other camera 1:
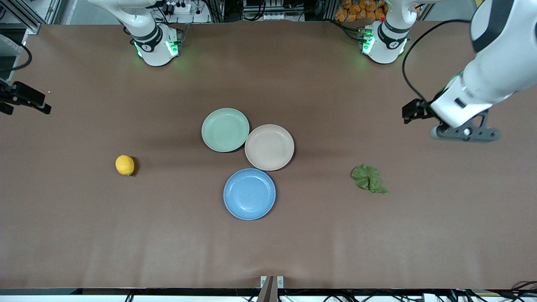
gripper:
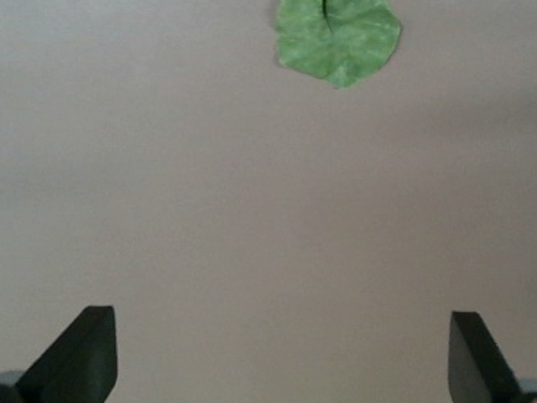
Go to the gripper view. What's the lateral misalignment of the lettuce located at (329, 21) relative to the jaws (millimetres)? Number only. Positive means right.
19
